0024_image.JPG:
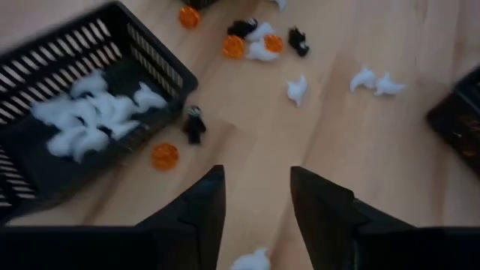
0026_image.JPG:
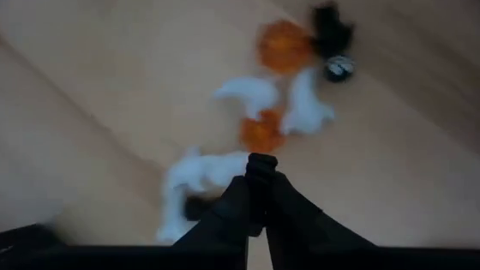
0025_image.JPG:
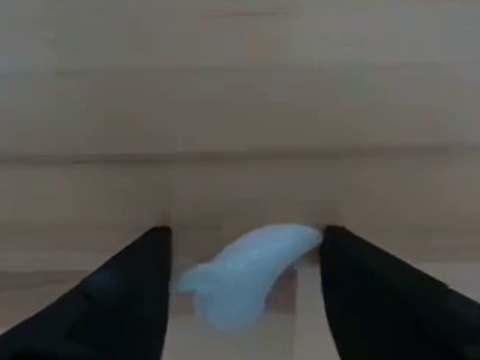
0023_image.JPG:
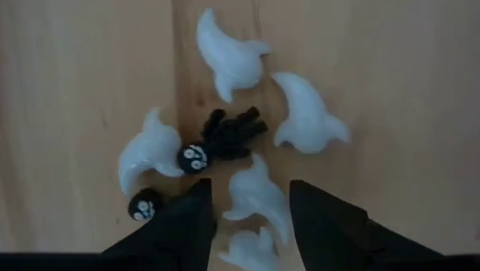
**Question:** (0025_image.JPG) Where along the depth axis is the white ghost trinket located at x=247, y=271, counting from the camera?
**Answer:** 11.0 centimetres

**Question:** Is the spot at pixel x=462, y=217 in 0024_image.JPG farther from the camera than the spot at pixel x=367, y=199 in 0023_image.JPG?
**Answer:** yes

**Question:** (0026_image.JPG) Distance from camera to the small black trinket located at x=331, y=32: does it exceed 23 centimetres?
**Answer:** no

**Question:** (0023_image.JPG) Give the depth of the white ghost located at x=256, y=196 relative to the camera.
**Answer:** 11.5 centimetres

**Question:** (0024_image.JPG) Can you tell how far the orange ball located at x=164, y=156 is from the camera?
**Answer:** 20.6 centimetres

